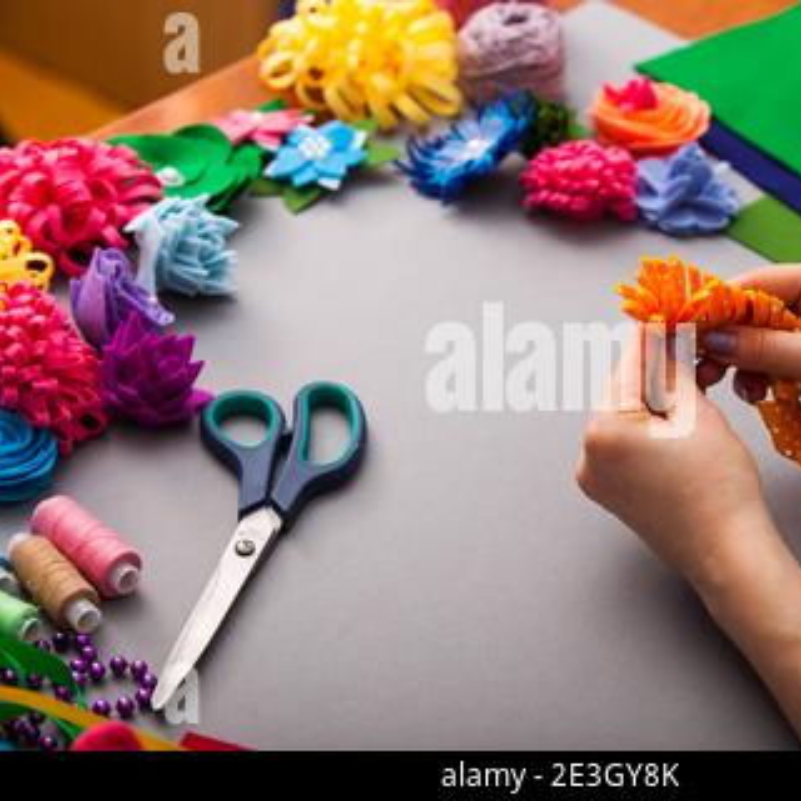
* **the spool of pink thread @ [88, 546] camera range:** 0.957 meters
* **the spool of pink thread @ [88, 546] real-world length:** 0.062 meters
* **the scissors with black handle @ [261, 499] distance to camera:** 0.994 meters
